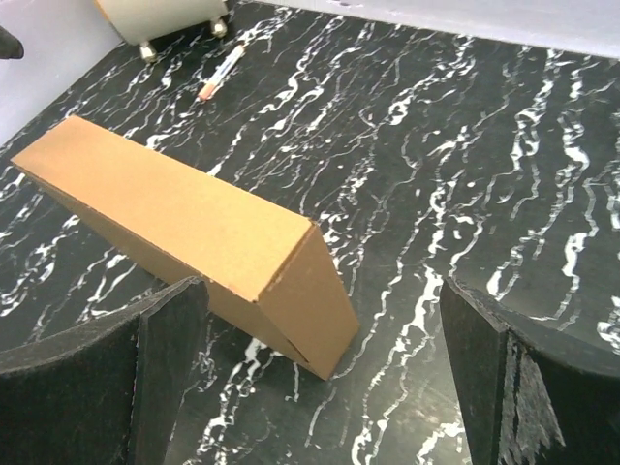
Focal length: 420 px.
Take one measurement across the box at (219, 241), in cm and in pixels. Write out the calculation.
Real span ~ 30.4 cm
Endpoints: (43, 136), (357, 324)
Span in pixels = sqrt((357 - 43)**2 + (324 - 136)**2) = 366 px
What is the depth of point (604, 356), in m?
0.077
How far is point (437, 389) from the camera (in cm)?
36.0
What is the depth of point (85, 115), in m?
0.662
